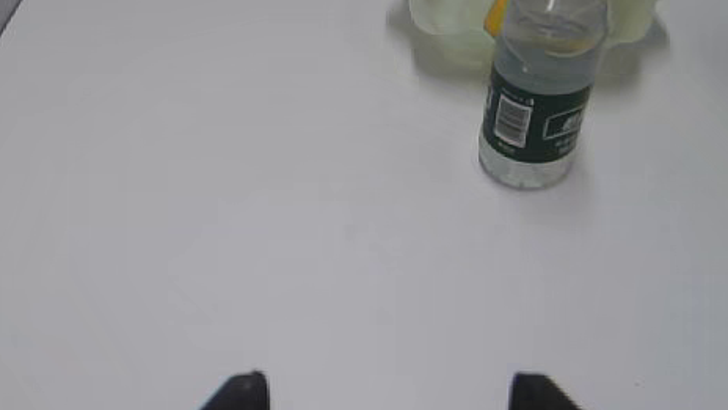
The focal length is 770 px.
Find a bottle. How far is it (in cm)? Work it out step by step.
Location: (554, 25)
Edges: (500, 24), (599, 50)
Apparent size = √((599 - 500)² + (50 - 24)²) = 102 px
Real size ≈ 5.4 cm
Depth = focal length · real size / apparent size = 770 · 5.4 / 102 = 40.8 cm
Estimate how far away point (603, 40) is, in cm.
41.3
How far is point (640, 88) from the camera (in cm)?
54.5
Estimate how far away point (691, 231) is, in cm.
45.6
